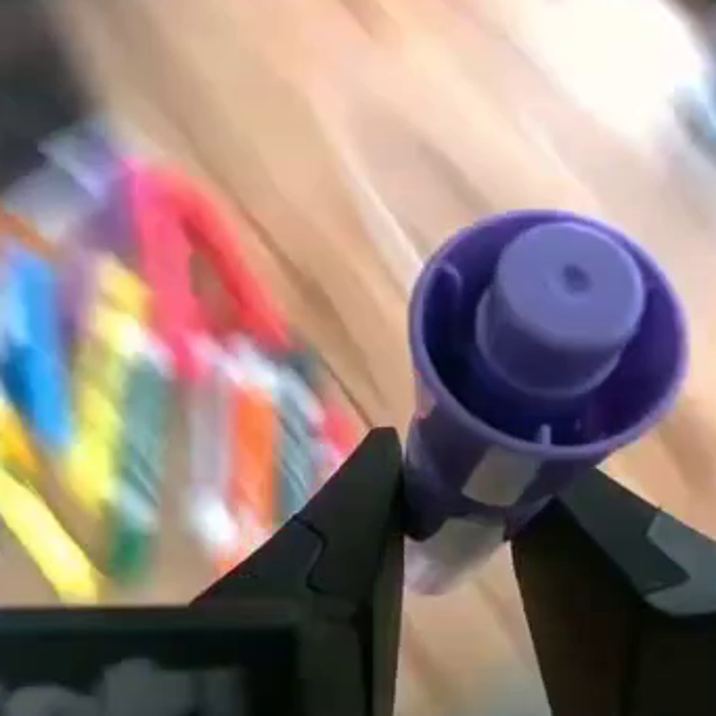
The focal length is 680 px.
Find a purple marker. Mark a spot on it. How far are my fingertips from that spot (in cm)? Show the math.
Where the fingertips would meet: at (468, 460), depth ≈ 10.9 cm
Purple marker: at (547, 319), depth ≈ 5.3 cm
Forward = object depth - fingertip depth = 5.3 - 10.9 = -5.6 cm
Right of the fingertips ≈ 0.1 cm
Down from the fingertips ≈ -2.0 cm
Total distance = sqrt(forward^2 + right^2 + down^2) = sqrt((-5.6)^2 + 0.1^2 + (-2.0)^2) = 5.9 cm
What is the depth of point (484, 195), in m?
0.399
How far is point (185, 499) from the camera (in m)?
0.319
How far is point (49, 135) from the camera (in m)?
0.388
